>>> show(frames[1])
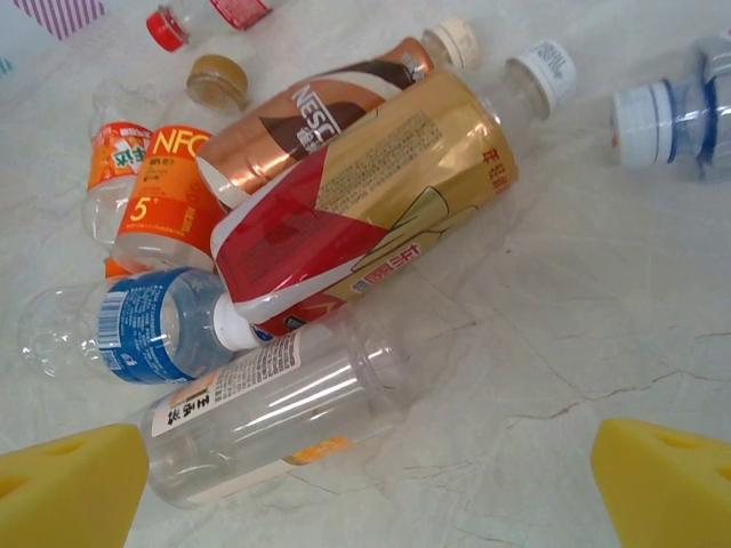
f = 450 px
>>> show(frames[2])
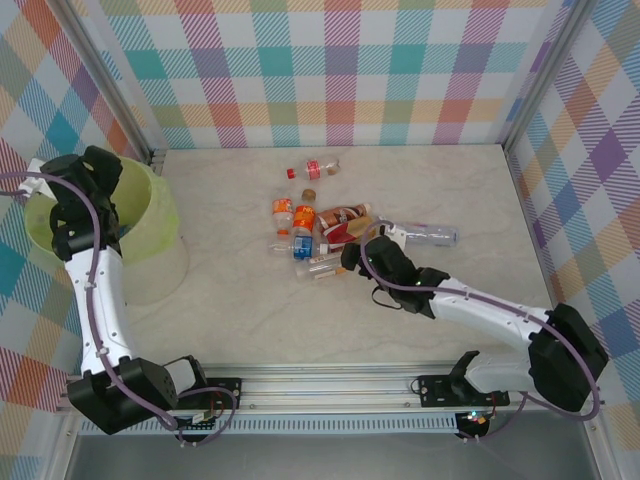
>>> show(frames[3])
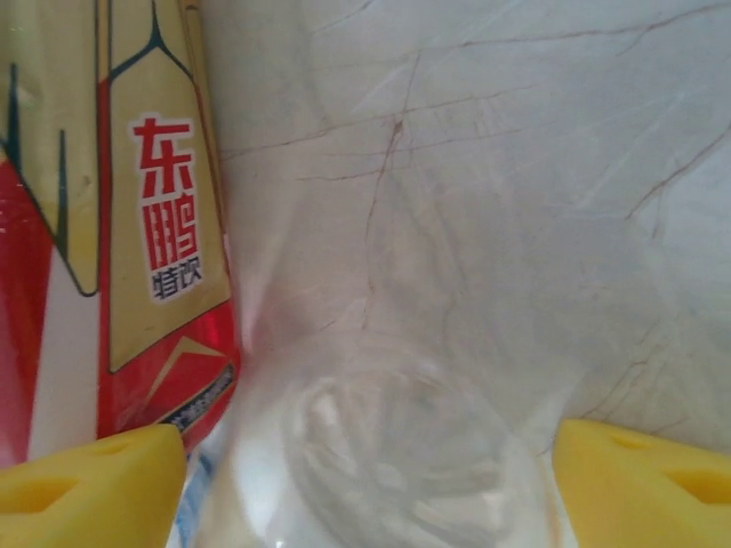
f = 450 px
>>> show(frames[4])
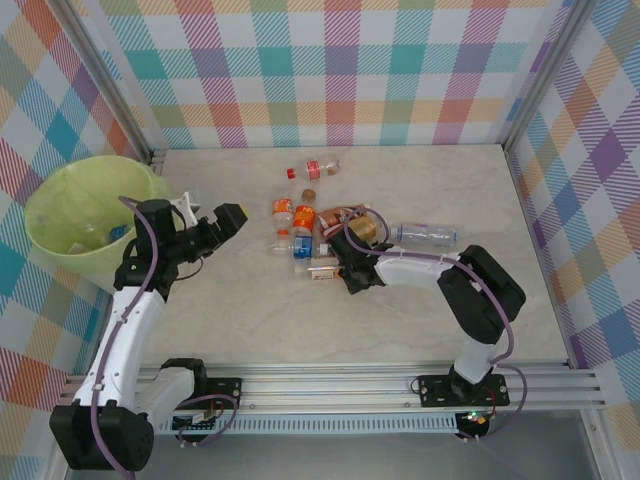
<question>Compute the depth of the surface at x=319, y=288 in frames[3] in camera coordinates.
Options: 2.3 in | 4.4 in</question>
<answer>4.4 in</answer>
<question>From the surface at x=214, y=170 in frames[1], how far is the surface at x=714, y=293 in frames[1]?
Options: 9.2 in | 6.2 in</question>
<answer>9.2 in</answer>
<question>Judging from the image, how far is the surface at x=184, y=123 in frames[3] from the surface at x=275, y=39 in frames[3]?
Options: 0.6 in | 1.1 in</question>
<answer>1.1 in</answer>
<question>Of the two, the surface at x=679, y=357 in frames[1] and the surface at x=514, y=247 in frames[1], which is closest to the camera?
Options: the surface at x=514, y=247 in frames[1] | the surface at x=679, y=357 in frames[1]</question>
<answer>the surface at x=679, y=357 in frames[1]</answer>
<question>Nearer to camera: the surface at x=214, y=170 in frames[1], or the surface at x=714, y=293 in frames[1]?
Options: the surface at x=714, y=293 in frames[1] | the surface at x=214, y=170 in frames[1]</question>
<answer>the surface at x=714, y=293 in frames[1]</answer>
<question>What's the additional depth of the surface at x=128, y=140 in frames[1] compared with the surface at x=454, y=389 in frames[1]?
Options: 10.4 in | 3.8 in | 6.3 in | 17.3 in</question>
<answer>3.8 in</answer>
